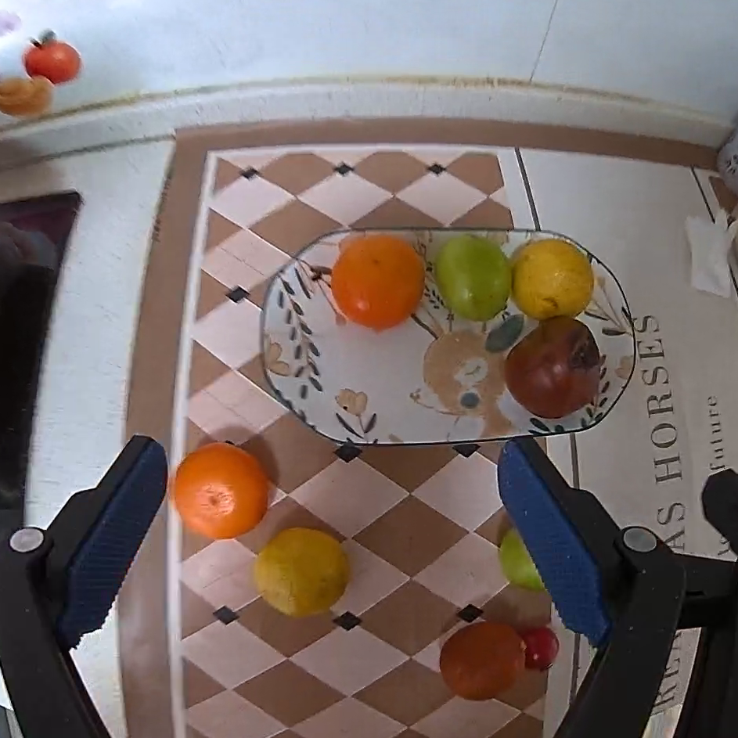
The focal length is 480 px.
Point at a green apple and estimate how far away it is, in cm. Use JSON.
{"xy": [472, 268], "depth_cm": 30.9}
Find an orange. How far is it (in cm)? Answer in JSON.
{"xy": [219, 480], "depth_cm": 27.0}
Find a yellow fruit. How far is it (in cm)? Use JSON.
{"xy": [302, 565], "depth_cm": 24.9}
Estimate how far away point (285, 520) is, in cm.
30.3
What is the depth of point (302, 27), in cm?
34.8
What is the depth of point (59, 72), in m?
0.36
